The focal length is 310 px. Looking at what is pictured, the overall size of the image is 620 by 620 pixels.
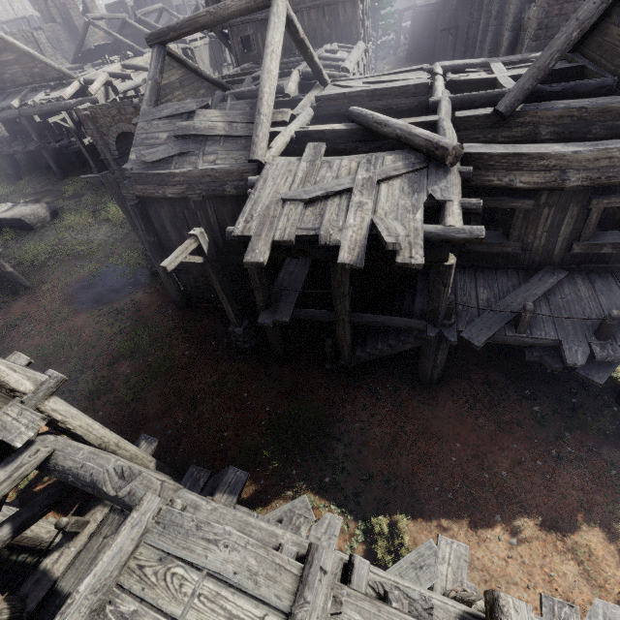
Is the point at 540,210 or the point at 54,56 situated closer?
the point at 540,210

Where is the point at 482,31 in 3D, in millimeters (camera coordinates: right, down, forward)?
(12682, -20425, 22734)

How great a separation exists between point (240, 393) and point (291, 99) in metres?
11.8

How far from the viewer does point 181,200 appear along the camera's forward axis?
9750 mm

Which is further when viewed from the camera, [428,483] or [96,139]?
[96,139]

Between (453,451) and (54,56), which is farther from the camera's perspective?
(54,56)

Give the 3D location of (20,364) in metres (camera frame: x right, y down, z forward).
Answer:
(-5.15, 0.97, 5.52)

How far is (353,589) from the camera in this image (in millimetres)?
3234

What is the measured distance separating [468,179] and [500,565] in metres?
8.04

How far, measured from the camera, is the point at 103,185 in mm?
12500

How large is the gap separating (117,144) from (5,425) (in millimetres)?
22925

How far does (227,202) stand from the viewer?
9.39 meters

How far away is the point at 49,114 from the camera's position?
24172mm

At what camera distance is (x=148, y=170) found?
31.0ft

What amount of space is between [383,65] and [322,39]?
72.0 feet

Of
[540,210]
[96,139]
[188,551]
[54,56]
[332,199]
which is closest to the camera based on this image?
[188,551]

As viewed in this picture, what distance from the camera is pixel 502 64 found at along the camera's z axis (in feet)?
37.6

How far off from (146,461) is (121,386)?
15.9 feet

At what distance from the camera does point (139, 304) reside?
45.6ft

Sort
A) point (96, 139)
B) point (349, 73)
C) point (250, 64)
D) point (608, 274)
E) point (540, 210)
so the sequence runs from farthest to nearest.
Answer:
point (96, 139) > point (250, 64) > point (349, 73) > point (608, 274) > point (540, 210)

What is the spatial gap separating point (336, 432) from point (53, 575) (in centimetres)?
634

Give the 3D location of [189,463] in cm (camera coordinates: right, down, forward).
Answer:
(-339, 431, 871)

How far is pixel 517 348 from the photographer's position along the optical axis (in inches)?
384
